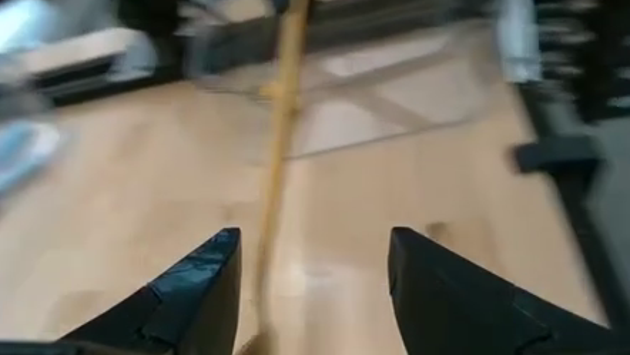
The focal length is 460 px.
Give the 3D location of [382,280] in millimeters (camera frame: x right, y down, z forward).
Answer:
(48, 74, 339)

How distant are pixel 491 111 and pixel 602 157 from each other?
0.307 feet

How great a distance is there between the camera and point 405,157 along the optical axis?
0.407 m

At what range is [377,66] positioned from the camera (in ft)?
1.611

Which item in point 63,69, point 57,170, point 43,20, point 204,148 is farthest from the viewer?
point 43,20

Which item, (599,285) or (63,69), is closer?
(599,285)

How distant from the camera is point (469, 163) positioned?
388mm

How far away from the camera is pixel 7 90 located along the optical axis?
0.628 metres

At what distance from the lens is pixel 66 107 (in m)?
0.609

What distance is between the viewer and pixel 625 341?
0.212 ft

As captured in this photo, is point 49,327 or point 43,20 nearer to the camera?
point 49,327

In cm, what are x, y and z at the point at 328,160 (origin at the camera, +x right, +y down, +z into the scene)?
(1.1, -1.6, 42.7)

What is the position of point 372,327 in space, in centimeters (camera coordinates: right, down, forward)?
(3.8, 10.2, 31.9)

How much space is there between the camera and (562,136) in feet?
1.248

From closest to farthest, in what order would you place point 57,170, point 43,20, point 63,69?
point 57,170 → point 63,69 → point 43,20

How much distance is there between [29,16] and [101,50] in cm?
106.5

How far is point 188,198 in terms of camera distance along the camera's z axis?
439mm

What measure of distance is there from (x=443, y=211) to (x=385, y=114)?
0.121m

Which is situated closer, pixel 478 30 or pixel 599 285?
pixel 599 285

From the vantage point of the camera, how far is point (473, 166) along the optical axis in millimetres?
385

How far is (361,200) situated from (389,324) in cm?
10.8

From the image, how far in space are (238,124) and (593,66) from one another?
39.7 cm
